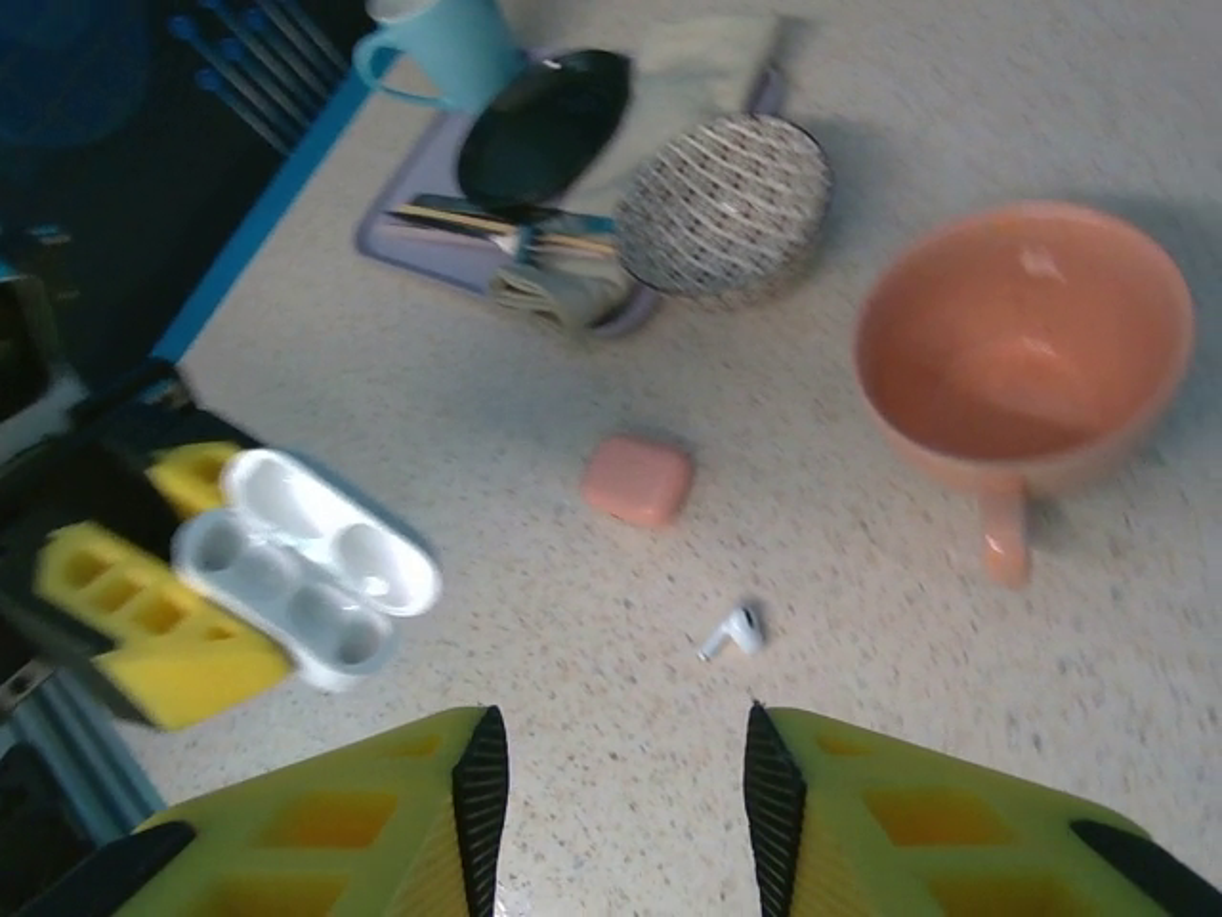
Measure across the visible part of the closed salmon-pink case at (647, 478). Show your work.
True size ≈ 5.8 cm
Endpoints: (591, 456), (688, 495)
Size in pixels = √((688 - 591)² + (495 - 456)²) = 105 px
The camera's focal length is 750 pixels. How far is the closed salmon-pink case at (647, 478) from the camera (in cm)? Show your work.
Distance = focal length · true size / size in pixels = 750 · 5.8 / 105 = 41.4 cm
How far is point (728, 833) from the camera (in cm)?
32.3
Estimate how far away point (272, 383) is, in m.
0.599
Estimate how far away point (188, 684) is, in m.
0.180
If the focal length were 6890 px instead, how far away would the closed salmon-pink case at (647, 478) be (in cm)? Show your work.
Distance = focal length · true size / size in pixels = 6890 · 5.8 / 105 = 380.6 cm
